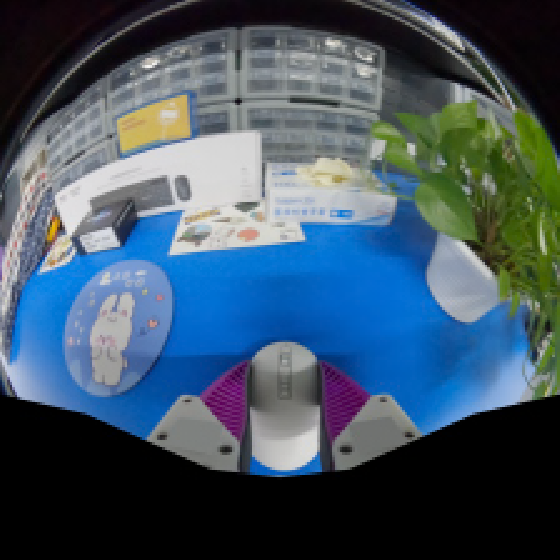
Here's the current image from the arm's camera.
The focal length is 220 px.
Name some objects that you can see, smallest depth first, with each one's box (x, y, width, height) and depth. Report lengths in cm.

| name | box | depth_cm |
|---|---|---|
| round bunny mouse pad | [65, 260, 107, 138] | 21.8 |
| yellow and blue box | [115, 90, 85, 68] | 24.4 |
| small black box | [72, 200, 66, 55] | 28.0 |
| clear plastic drawer cabinet | [198, 102, 42, 33] | 30.8 |
| blue and white box | [265, 162, 133, 63] | 31.6 |
| white keyboard box | [55, 130, 207, 105] | 33.5 |
| sticker sheet | [170, 202, 135, 53] | 34.6 |
| clear plastic drawer cabinet | [240, 100, 138, 62] | 35.3 |

